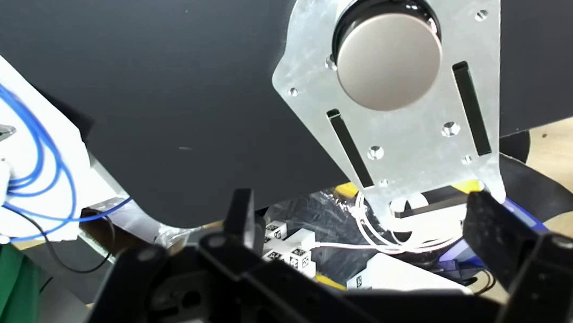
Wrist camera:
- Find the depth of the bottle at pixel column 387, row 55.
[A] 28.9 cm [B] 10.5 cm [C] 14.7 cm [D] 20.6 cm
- D
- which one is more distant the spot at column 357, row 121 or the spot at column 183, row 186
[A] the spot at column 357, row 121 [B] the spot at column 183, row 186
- B
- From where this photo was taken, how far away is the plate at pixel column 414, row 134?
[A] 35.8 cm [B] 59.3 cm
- A
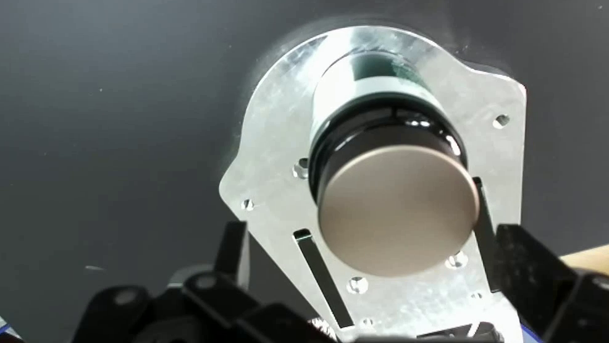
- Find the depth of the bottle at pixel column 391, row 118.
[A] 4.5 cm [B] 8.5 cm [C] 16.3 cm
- C
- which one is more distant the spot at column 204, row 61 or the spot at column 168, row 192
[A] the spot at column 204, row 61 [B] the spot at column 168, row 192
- B
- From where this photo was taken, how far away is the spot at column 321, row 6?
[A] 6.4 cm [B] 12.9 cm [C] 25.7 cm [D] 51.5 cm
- C
